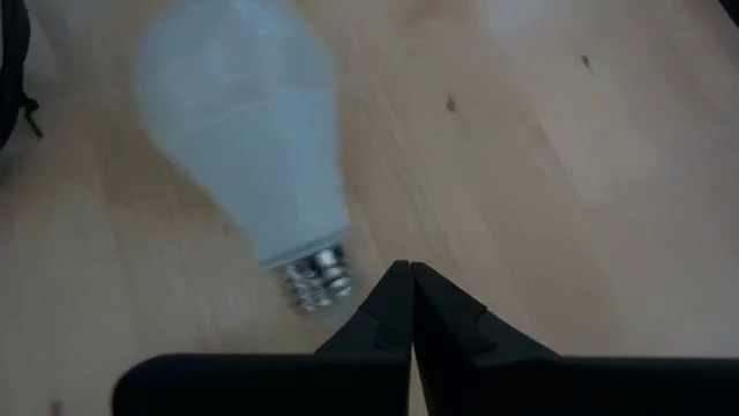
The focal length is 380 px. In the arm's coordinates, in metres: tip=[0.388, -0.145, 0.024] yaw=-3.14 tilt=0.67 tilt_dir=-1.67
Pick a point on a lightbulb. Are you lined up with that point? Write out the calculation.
Lightbulb: pixel (234, 75)
Going straight down, the gripper lands at: (391, 284)
Error right in the image: about -0.052 m
Error up in the image: about 0.054 m
Image right, in the arm's axes = (cos(yaw), sin(yaw)) = (cos(-3.14), sin(-3.14)) = (-1.000, -0.002)
Image up, in the arm's axes = (-sin(yaw), cos(yaw)) = (0.002, -1.000)
Move = error right * image right + error up * image up = -0.052 * (-1.000, -0.002) + 0.054 * (0.002, -1.000) = (0.052, -0.054) m
New position = tip + move = (0.388, -0.145) + (0.052, -0.054) = (0.440, -0.199) m
Length of the move = sqrt(0.052^2 + (-0.054)^2) = 0.075 m
Lined up (within 0.02 m)? 0.075 >= 0.02, so no
